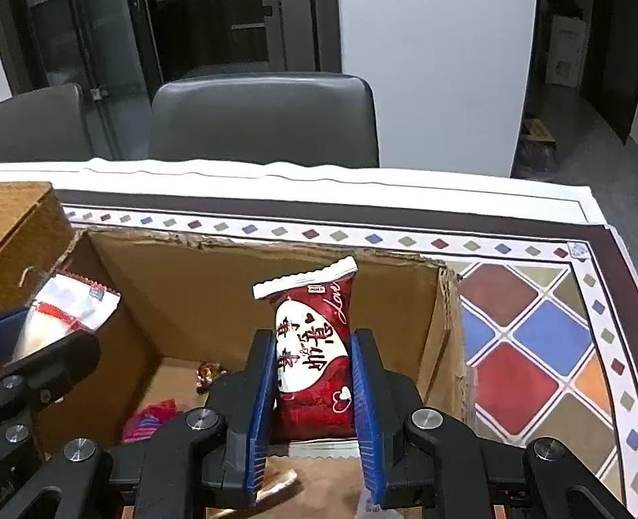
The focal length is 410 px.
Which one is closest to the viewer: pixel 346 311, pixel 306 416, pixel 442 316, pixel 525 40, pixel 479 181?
pixel 306 416

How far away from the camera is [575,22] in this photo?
7.554 feet

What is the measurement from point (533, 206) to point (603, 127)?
250.5cm

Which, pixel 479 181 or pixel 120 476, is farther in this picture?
pixel 479 181

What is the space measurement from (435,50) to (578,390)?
3.558 ft

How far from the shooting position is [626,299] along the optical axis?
13.68 inches

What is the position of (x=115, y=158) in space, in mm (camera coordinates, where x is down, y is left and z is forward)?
(-457, 944, 1698)

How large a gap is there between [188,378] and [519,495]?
29.7cm

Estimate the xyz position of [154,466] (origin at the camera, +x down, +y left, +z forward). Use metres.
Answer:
(0.039, 0.030, 0.065)

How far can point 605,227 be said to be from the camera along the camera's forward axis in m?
0.430

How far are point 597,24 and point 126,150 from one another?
324.3cm

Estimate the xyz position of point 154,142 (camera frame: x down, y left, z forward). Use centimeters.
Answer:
(-19.0, 27.2, 62.2)

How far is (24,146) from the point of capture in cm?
74.0

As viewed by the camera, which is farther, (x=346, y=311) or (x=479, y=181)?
(x=479, y=181)

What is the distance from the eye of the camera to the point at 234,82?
0.580m

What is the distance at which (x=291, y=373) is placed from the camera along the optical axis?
0.109m

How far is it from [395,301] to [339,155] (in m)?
0.387

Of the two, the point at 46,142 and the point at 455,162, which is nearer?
the point at 46,142

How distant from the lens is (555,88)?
267.7cm

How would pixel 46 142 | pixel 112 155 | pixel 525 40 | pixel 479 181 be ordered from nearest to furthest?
pixel 479 181 < pixel 46 142 < pixel 525 40 < pixel 112 155

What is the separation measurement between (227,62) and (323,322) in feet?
11.490

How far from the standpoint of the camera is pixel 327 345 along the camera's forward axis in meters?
0.114

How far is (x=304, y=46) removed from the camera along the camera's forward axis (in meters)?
1.273
